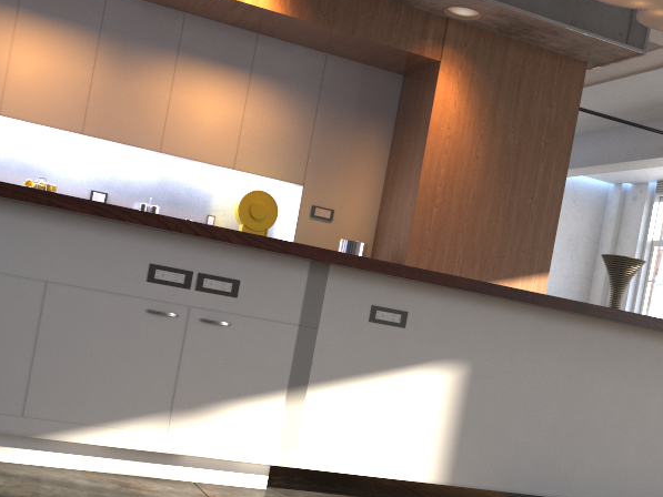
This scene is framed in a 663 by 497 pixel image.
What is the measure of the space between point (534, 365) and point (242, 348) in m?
1.30

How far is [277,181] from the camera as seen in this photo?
261 inches

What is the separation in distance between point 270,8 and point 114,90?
43.0 inches

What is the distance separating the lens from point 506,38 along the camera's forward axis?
6524mm

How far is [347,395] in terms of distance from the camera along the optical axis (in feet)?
12.7

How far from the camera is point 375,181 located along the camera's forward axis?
6798 millimetres

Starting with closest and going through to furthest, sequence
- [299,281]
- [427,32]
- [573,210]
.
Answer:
[299,281] < [427,32] < [573,210]

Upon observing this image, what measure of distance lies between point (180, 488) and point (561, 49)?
169 inches

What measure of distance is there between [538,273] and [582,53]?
1.47 m

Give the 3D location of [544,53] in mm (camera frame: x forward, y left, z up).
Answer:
(6628, -1412, 1286)

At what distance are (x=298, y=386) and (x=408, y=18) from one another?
3.24 meters

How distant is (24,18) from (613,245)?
13.6 m

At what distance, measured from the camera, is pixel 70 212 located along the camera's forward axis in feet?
11.4

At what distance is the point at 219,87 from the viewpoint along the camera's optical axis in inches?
252

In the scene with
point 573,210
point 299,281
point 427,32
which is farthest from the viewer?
point 573,210

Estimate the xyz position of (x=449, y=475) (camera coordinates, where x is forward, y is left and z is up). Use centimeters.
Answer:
(403, -49, -94)

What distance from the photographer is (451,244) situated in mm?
6383

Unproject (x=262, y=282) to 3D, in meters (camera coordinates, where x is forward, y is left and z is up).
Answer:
(3.73, 0.26, -0.13)

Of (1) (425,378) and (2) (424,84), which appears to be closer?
(1) (425,378)

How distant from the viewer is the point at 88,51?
6113 mm

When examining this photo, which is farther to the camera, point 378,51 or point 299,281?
point 378,51

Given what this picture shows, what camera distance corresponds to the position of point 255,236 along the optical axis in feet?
11.8
